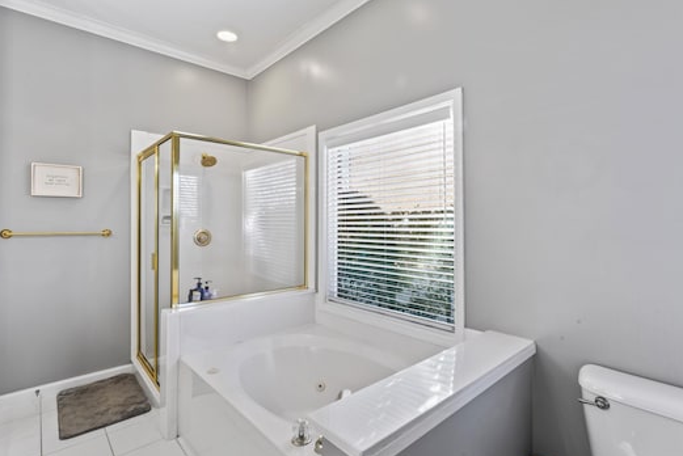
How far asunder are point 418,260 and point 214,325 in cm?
131

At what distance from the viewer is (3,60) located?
233 centimetres

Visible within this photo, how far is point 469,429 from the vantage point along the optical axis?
1170 mm

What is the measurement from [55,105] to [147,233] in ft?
3.58

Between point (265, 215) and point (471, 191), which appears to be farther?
point (265, 215)

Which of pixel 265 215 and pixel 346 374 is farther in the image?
pixel 265 215

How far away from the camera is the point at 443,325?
1865 mm

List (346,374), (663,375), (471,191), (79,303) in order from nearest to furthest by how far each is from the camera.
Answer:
(663,375)
(471,191)
(346,374)
(79,303)

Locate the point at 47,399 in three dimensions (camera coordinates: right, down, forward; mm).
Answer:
(-2007, 1171, 2448)

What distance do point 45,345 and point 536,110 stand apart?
3.36 meters

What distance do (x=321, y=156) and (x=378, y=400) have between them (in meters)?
1.83

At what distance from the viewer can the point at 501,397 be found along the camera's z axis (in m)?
1.33

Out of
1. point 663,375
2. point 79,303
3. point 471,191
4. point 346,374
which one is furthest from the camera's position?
point 79,303

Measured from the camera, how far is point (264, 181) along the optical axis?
2.62 m

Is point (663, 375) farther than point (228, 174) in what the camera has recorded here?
No

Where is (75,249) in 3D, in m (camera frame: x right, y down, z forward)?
(-1.94, 0.16, 2.60)

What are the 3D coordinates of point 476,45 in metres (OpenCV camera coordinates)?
(0.66, -0.89, 1.68)

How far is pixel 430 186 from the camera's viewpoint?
1.93 meters

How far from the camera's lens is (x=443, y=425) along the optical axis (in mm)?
1057

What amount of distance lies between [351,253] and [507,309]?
3.62 feet

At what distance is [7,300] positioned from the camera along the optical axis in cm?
236

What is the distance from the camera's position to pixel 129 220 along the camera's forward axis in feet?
9.22

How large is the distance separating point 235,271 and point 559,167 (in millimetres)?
2015
